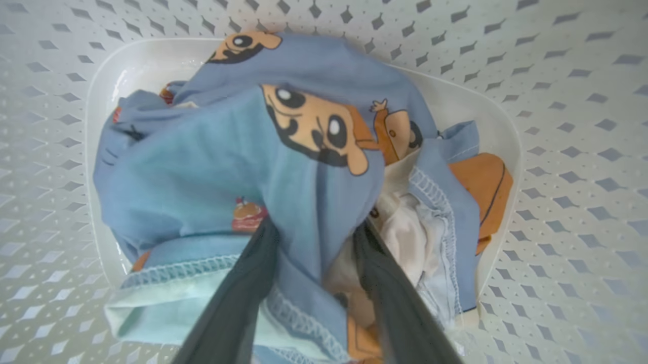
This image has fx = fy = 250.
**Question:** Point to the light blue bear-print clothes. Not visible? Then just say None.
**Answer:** (212,167)

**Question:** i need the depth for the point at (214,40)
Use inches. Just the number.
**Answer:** 4.7

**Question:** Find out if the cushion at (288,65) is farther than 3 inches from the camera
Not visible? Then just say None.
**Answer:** None

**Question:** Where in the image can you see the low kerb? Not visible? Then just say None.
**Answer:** None

